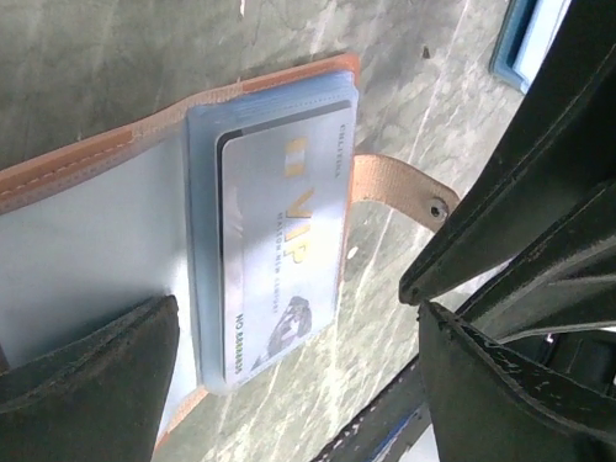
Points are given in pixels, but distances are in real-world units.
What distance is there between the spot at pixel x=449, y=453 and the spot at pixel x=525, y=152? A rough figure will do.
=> The distance is about 8 centimeters.
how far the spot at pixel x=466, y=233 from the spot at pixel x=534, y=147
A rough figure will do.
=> Close to 3 centimeters.
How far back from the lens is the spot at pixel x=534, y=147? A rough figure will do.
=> 14 centimeters.
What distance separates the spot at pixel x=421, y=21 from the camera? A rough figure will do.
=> About 23 centimeters.
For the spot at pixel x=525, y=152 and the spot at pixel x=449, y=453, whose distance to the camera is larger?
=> Looks like the spot at pixel x=525, y=152.
